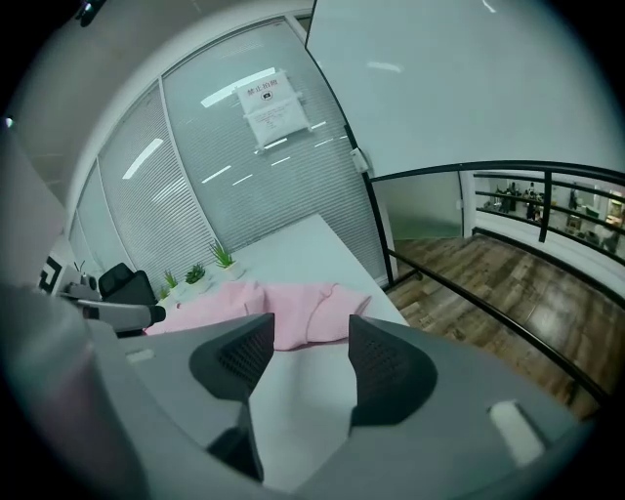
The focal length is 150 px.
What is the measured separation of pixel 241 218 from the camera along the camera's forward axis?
2.903ft

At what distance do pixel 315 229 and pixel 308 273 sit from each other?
284 millimetres

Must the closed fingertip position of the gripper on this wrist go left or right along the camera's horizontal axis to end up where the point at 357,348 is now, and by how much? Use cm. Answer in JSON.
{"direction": "right", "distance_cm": 3.5}

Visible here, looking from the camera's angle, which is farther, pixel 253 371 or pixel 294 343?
pixel 294 343

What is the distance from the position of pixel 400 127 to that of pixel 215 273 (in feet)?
2.99

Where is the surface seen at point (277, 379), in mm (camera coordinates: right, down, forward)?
(-34, 131, 113)

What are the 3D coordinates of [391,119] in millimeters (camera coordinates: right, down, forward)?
(270, -430, 380)

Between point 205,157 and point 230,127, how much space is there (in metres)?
0.25

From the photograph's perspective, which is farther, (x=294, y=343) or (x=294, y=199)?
(x=294, y=199)

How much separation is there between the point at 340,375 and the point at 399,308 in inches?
40.39

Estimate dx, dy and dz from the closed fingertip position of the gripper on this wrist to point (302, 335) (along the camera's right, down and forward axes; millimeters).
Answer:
(-4, 48, 43)

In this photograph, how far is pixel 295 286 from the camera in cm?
24.9

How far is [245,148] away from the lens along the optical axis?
752 mm

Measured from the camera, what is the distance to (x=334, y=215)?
36.61 inches

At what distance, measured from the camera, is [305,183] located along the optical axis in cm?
85.2

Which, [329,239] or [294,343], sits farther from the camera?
[329,239]

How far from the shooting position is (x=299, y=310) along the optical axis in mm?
193

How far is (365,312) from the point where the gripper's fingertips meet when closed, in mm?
81

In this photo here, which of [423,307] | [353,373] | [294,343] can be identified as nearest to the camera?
[353,373]

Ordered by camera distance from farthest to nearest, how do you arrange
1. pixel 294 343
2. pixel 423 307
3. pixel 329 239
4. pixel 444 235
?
pixel 444 235 > pixel 423 307 > pixel 329 239 > pixel 294 343

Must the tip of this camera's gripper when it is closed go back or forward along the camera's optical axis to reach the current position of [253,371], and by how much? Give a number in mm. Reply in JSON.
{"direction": "back", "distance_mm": 42}

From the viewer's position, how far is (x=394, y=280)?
1030 millimetres

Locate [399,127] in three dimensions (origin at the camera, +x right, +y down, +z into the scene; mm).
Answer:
(289, -390, 370)

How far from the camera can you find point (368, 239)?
1.01 m

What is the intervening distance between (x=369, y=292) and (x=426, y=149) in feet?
1.52

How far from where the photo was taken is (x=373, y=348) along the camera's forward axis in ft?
0.21

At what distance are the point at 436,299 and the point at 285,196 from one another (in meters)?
1.20
